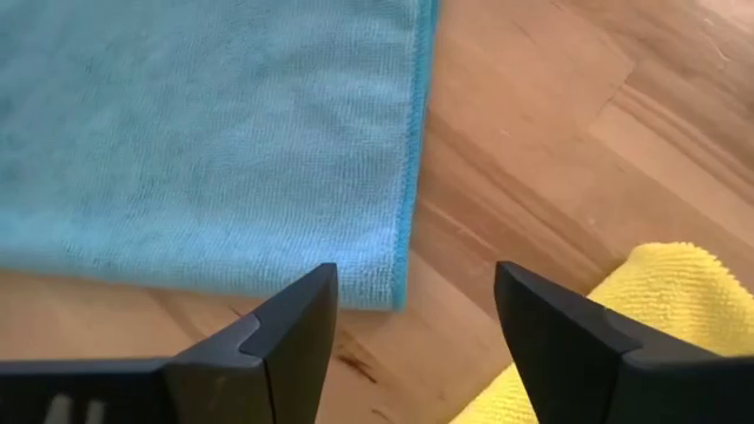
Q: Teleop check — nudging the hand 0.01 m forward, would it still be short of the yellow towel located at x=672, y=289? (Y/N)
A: Y
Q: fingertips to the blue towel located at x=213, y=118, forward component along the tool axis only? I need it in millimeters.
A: The blue towel located at x=213, y=118 is 96 mm ahead.
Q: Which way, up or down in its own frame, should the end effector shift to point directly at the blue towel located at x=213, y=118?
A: In the gripper frame, the vertical direction toward the blue towel located at x=213, y=118 is up.
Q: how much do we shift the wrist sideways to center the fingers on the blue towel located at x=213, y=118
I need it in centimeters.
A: Roughly 9.4 cm to the left for the blue towel located at x=213, y=118.
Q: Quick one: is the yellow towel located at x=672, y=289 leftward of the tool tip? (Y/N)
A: N
